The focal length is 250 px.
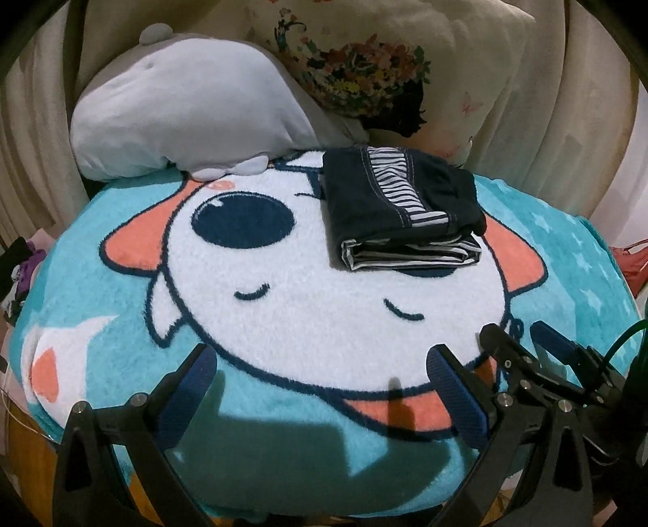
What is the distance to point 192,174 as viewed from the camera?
0.859 ft

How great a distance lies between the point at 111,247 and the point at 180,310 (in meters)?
0.126

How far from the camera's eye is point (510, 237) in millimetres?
251

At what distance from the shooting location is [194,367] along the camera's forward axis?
87 mm

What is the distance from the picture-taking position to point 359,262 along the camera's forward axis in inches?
7.39

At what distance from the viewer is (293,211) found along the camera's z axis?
235 mm

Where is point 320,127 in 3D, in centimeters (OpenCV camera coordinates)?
(-0.3, -19.4, 28.9)

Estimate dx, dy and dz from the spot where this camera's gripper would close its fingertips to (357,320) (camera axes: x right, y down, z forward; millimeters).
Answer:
(23, -4, 31)

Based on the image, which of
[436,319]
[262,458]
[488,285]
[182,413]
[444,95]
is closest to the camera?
[182,413]

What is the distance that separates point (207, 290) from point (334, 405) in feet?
0.381

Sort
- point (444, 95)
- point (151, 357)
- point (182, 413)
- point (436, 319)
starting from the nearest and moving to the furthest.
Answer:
1. point (182, 413)
2. point (151, 357)
3. point (436, 319)
4. point (444, 95)

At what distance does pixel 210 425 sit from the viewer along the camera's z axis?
0.110 metres

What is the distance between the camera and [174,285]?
0.164 meters

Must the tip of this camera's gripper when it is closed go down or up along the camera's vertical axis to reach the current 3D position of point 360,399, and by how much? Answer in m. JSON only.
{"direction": "down", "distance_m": 0.038}

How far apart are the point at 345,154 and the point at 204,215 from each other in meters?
0.157

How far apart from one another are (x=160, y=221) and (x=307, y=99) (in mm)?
231

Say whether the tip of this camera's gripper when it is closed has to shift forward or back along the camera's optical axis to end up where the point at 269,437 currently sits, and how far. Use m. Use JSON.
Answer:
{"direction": "back", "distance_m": 0.020}

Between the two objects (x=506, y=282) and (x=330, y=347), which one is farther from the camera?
(x=506, y=282)

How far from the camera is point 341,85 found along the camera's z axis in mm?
236

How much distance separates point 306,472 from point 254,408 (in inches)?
1.84

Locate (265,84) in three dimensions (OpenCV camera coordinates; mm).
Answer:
(-66, -216, 217)

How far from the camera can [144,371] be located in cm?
12.1

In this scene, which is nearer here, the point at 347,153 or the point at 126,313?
the point at 126,313

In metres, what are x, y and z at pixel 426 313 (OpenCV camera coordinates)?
(0.076, 0.029, 0.168)

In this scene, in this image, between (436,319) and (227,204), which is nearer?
(436,319)

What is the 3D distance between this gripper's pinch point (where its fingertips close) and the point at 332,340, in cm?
2.3

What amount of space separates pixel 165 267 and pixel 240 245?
6.8 cm
